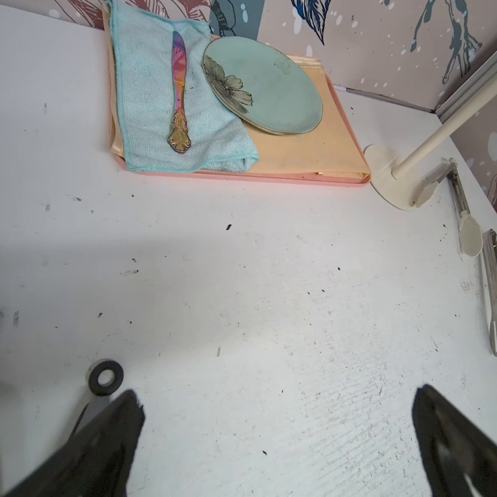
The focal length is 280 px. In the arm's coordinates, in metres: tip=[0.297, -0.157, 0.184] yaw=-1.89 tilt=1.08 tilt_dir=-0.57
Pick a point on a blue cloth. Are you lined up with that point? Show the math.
Blue cloth: pixel (223, 149)
Going straight down, the gripper lands at: (185, 416)
Error right in the image ≈ -0.004 m
Error up in the image ≈ 0.248 m
Image right, in the arm's axes = (cos(yaw), sin(yaw)) = (cos(-1.89), sin(-1.89)) = (-0.314, -0.949)
Image up, in the arm's axes = (-sin(yaw), cos(yaw)) = (0.949, -0.314)
Move = error right · image right + error up · image up = -0.004 · (-0.314, -0.949) + 0.248 · (0.949, -0.314) = (0.237, -0.074) m
Target = tip + move = (0.297, -0.157) + (0.237, -0.074) = (0.534, -0.231) m
Distance to move = √(0.237² + (-0.074)²) = 0.248 m
Lined up (within 0.02 m)? 0.248 ≥ 0.02, so no
